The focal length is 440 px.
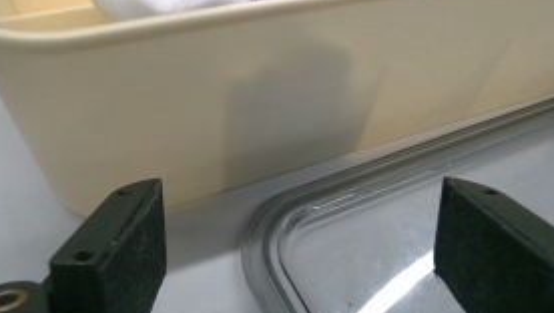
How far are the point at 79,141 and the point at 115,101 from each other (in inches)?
0.71

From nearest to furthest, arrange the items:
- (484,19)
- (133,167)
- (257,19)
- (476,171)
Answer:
(257,19) → (133,167) → (484,19) → (476,171)

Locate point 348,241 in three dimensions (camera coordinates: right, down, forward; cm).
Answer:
(2.5, 3.0, 15.5)

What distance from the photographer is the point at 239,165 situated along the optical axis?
0.152 metres

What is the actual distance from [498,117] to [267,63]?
135mm

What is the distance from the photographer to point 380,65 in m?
0.145

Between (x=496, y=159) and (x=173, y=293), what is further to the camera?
(x=496, y=159)

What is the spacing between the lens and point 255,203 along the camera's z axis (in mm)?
160

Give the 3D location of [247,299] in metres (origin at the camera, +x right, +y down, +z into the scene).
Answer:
(-0.009, 0.045, 0.135)

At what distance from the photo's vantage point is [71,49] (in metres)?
0.095

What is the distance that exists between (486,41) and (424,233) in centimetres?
7.3

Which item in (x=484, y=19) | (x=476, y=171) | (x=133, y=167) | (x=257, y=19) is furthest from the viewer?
(x=476, y=171)

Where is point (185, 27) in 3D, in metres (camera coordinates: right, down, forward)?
(-0.022, -0.030, 0.103)

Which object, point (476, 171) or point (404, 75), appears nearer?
point (404, 75)

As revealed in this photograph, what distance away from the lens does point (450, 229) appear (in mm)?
94

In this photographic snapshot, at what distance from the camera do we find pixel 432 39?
14.8cm

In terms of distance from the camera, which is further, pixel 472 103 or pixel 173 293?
pixel 472 103

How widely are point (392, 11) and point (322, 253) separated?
8.0 centimetres

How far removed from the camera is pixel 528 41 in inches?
6.94

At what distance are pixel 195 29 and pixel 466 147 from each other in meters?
0.138

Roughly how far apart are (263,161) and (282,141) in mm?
10

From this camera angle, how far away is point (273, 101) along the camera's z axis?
13.5 centimetres

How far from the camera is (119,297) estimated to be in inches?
2.76
